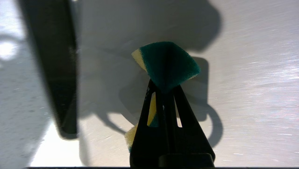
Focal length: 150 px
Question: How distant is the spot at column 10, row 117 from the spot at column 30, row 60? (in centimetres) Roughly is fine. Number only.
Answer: 8

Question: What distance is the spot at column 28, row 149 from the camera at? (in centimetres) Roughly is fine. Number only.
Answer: 21

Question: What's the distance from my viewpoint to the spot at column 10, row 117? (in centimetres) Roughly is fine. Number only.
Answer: 19

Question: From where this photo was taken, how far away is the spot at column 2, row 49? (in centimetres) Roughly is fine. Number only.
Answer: 16

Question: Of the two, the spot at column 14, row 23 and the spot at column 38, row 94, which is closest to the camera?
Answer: spot at column 14, row 23

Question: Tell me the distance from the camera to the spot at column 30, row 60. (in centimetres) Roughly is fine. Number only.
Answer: 18

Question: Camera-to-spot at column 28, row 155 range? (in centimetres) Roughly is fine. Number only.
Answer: 22

